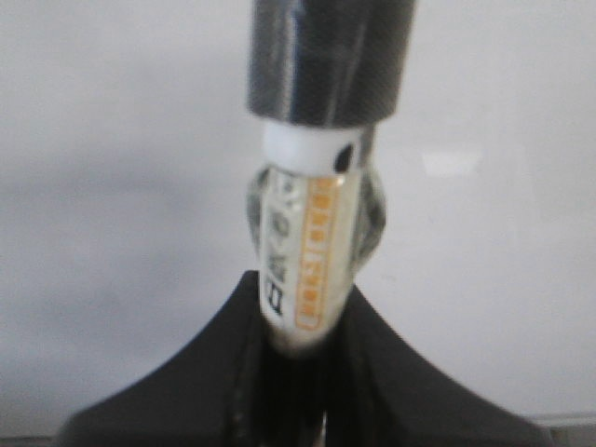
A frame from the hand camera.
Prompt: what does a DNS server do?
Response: translates domain names to IP addresses

Prompt: Is pixel (213, 182) located more distant from the camera compared to pixel (265, 61)?
Response: Yep

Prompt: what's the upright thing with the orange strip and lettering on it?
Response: looks like a capped marker

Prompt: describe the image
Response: A blurry close-up of a white cylindrical object with a dark top and an orange-striped label, with black gripper parts at the bottom and a pale surface behind.

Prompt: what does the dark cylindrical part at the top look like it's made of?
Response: It looks like plastic, though the image is blurry.

Prompt: Is it pixel (77, 116) or pixel (190, 294) that's closer to the camera?
Response: Of pixel (77, 116) and pixel (190, 294), the lower depth value goes to pixel (77, 116).

Prompt: Which of pixel (503, 353) and the marker @ (311, 250) is at the front, depth-wise?
Response: The nearer to the camera, of pixel (503, 353) and the marker @ (311, 250), is the marker @ (311, 250).

